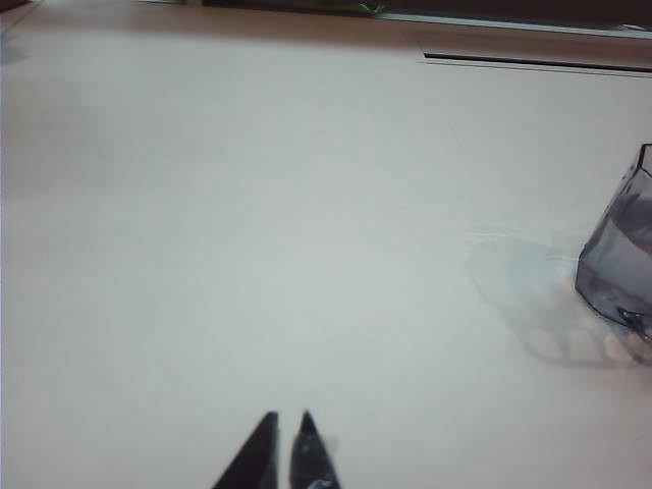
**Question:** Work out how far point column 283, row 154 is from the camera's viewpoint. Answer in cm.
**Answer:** 42.9 cm

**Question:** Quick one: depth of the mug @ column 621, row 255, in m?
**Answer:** 0.285 m

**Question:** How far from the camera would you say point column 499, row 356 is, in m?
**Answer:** 0.289 m

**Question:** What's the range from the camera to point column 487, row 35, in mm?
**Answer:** 702 mm

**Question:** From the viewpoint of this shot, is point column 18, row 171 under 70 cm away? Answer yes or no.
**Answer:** yes

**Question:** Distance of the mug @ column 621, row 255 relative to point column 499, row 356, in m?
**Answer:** 0.097 m

